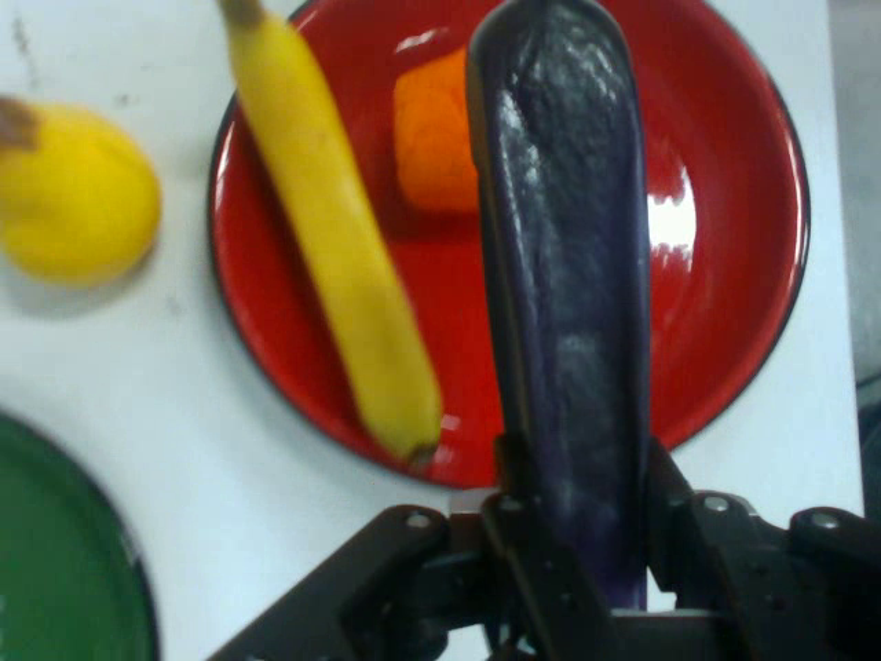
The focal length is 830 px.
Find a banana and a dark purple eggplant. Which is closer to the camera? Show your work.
Banana: at (285, 97), depth ≈ 32.3 cm
Dark purple eggplant: at (558, 150), depth ≈ 14.8 cm
Compare the depths: 14.8 < 32.3
Closer: dark purple eggplant
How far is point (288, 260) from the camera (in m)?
0.353
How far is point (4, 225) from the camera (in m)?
0.320
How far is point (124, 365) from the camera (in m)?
0.367
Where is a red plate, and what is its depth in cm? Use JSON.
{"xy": [726, 172], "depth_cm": 36.5}
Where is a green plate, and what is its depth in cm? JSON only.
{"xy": [75, 595], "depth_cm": 34.2}
